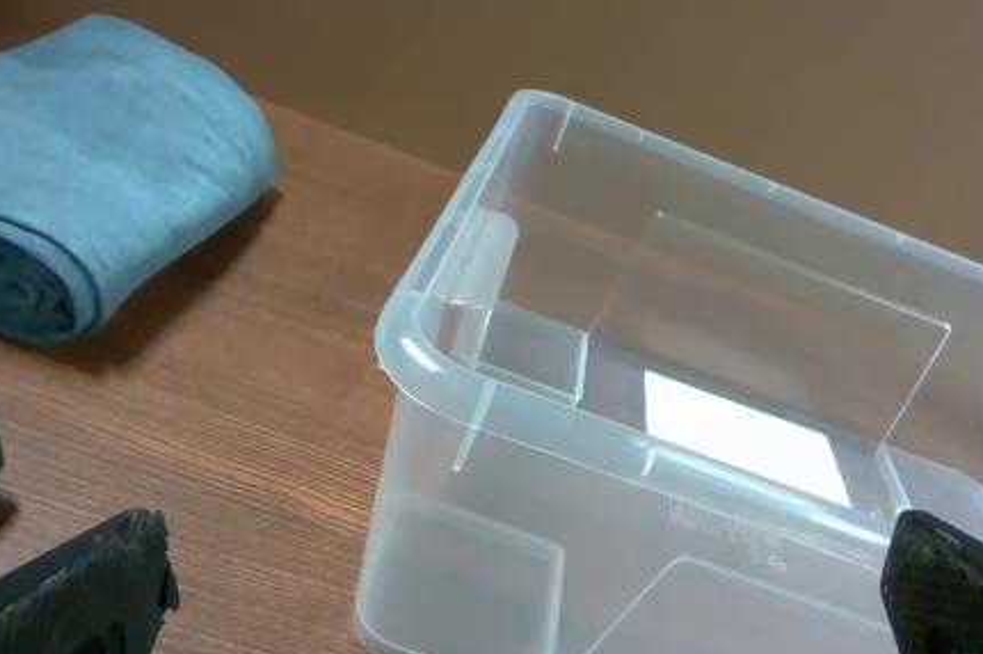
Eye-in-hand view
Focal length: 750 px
left or right the blue cloth at pixel <28, 170>:
left
the blue cloth at pixel <28, 170> depth value:
33.5 centimeters
